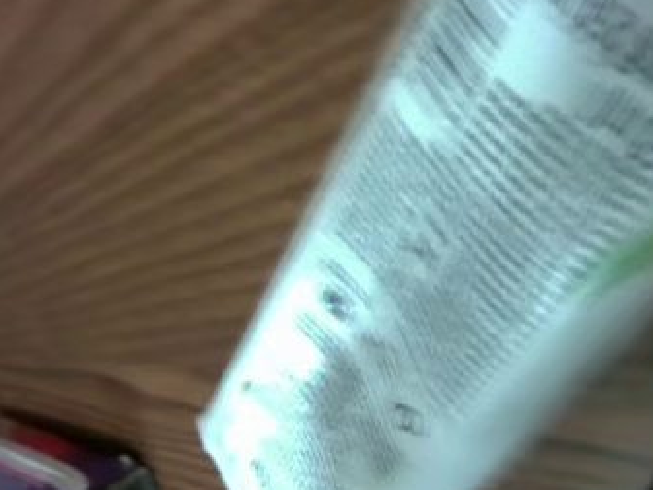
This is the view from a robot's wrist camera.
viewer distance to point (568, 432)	0.124 metres
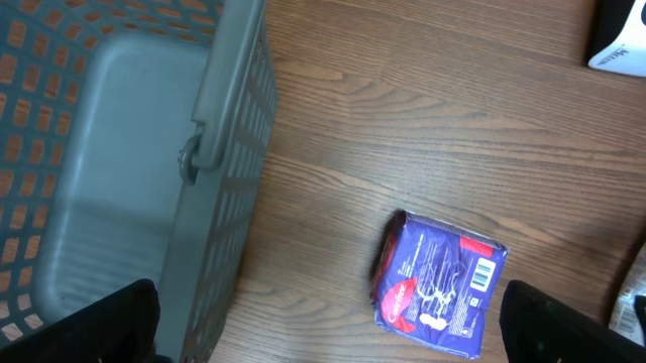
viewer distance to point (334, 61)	0.418 metres
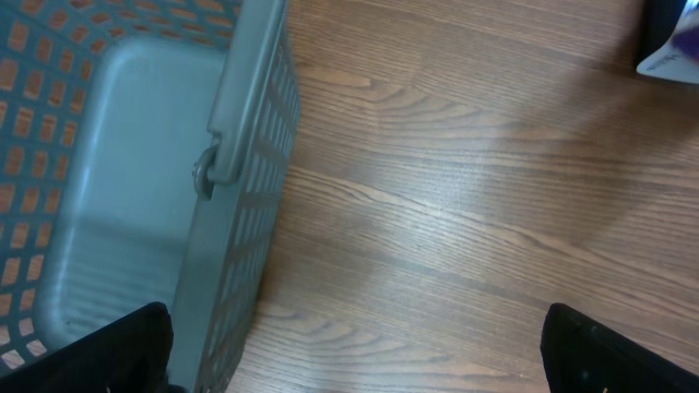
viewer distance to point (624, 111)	0.406 metres
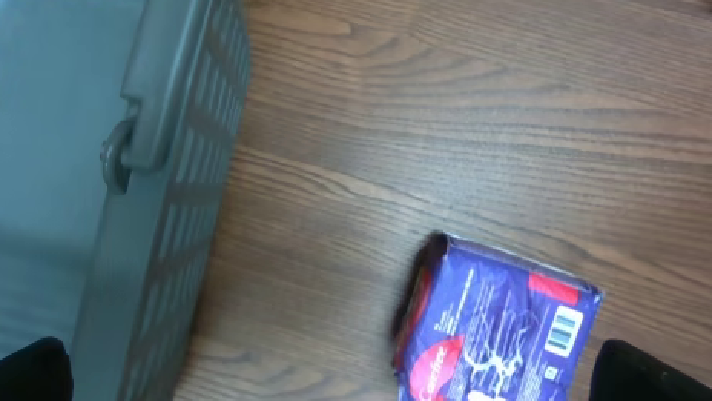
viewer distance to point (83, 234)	0.398 metres
